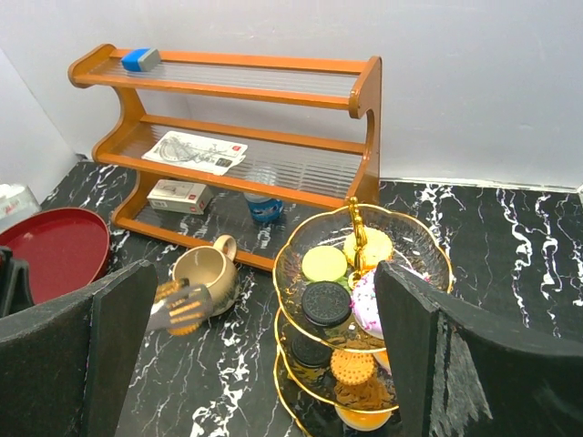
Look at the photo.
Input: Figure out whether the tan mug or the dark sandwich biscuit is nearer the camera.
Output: The dark sandwich biscuit.
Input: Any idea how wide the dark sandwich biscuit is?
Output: About 4.2cm.
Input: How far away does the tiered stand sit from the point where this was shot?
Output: About 38.0cm.
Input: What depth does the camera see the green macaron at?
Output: About 39.0cm.
